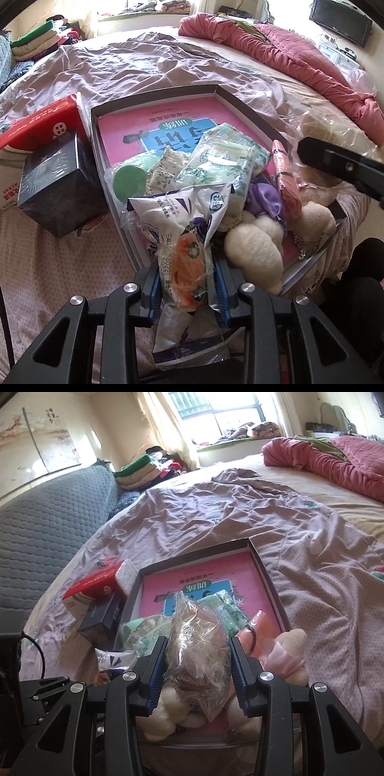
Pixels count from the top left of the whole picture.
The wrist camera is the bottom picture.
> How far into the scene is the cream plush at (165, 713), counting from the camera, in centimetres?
I'd say 13.3 centimetres.
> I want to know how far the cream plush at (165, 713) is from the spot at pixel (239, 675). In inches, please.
3.9 inches or so.
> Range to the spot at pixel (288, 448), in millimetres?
Estimated at 662 millimetres.
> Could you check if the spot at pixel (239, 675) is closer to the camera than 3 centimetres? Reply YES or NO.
NO
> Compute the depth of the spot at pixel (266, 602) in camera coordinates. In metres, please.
That's 0.236 metres.
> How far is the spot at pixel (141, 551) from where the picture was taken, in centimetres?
Roughly 52.1 centimetres from the viewpoint.
